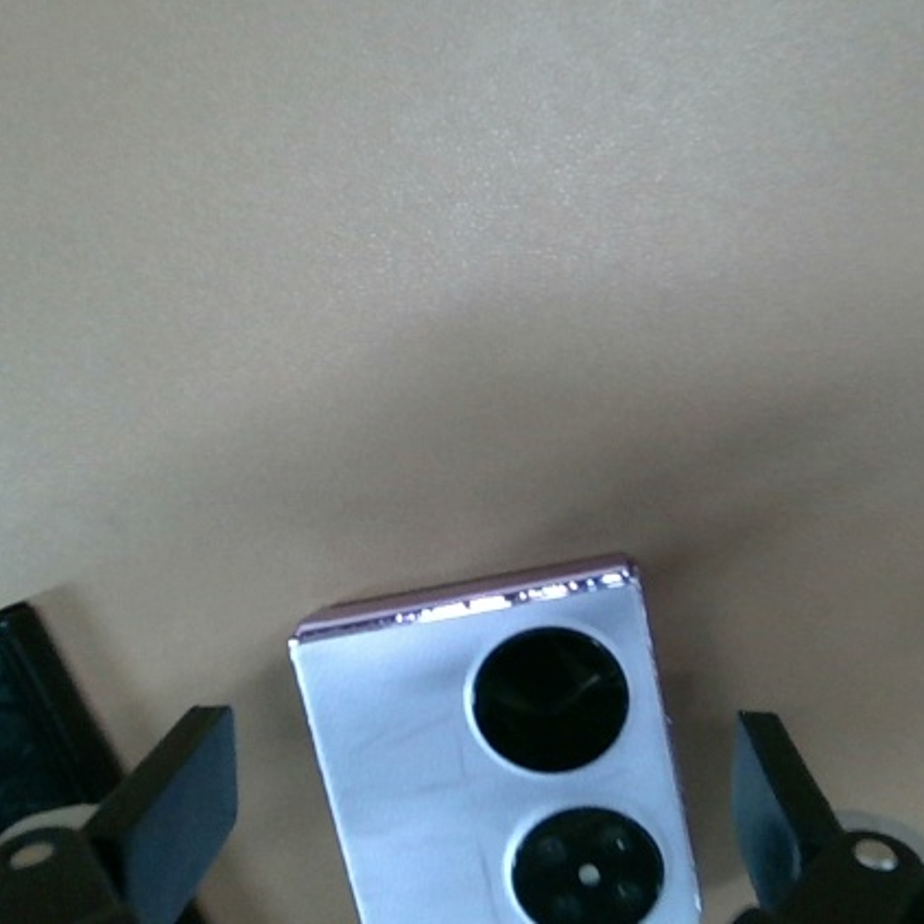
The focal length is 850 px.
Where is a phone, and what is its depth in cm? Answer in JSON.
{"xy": [486, 711], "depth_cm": 17.6}
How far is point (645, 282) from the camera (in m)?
0.178
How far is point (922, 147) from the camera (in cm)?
17.2
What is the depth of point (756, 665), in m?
0.189
